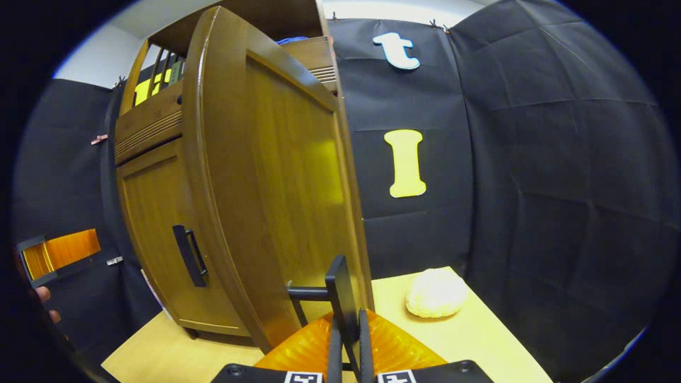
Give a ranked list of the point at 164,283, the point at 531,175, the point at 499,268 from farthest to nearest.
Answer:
the point at 499,268 > the point at 531,175 > the point at 164,283

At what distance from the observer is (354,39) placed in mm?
859

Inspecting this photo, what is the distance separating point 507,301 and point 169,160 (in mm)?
1332

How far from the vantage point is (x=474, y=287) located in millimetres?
962

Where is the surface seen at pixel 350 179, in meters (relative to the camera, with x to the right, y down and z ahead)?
(0.016, -0.022, 0.358)

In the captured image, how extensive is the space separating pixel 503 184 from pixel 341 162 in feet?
2.692

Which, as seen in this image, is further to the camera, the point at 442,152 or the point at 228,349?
the point at 442,152

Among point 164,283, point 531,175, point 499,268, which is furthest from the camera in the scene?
point 499,268

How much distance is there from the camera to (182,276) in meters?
0.384

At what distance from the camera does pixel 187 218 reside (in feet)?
1.186

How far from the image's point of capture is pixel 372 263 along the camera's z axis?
0.975 metres

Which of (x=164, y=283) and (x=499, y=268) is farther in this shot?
(x=499, y=268)

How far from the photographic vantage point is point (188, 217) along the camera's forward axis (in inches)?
14.22

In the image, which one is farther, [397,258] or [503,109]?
[397,258]

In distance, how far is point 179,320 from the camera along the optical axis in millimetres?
415

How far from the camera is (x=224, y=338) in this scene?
0.475 metres

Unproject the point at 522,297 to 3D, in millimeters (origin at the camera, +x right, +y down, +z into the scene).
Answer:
(785, 498, 635)

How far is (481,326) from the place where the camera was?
392 millimetres

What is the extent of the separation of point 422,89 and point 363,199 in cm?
64.6

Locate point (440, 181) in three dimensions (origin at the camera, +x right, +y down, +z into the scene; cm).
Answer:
(45.5, -5.6, 95.9)

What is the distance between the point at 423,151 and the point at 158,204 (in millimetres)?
964

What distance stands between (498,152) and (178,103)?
1.084 m

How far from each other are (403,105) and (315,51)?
682 mm
